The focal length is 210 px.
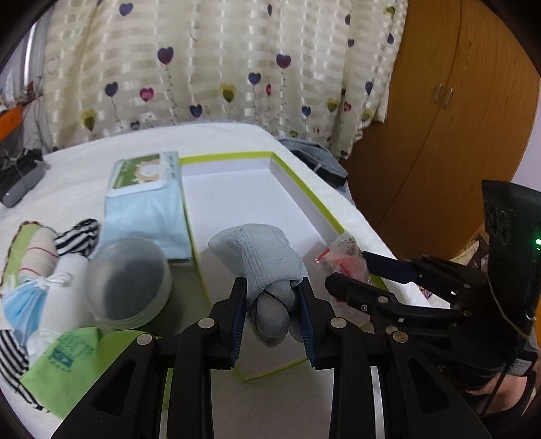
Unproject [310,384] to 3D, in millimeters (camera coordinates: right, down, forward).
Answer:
(33, 126, 133)

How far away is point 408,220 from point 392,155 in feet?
1.00

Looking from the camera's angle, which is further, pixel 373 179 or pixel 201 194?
pixel 373 179

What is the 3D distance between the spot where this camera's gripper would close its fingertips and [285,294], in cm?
3.7

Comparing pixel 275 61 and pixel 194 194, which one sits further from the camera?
pixel 275 61

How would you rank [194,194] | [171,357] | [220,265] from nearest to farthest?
[171,357]
[220,265]
[194,194]

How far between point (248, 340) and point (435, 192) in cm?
89.2

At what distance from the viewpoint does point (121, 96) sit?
15.75 inches

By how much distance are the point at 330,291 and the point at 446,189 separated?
2.714ft

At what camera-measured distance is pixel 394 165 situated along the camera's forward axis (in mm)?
799

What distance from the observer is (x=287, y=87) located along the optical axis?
0.69 metres

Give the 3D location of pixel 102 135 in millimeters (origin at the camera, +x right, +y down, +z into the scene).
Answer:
(-514, -289, 433)

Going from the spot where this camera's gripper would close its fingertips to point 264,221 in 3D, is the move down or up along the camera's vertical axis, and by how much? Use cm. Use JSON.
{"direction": "up", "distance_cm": 4.5}

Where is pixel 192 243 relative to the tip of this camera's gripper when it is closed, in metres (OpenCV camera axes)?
(-0.067, -0.022, 0.043)

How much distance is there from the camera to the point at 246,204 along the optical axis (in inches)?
10.61

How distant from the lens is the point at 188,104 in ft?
1.75

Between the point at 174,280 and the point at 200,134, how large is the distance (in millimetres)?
354

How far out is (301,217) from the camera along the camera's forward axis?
0.892 feet

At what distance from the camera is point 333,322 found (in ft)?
0.25

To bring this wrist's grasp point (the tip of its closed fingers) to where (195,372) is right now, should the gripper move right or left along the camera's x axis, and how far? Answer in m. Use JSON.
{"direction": "left", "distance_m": 0.022}

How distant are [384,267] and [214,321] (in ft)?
0.49

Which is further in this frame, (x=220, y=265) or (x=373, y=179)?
(x=373, y=179)

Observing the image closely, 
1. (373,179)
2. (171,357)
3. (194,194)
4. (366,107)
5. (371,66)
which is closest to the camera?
(171,357)

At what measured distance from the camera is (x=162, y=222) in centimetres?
16.2

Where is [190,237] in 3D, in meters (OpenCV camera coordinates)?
(-0.070, 0.007, 0.173)

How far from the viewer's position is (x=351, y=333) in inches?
2.63

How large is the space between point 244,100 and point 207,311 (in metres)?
0.70
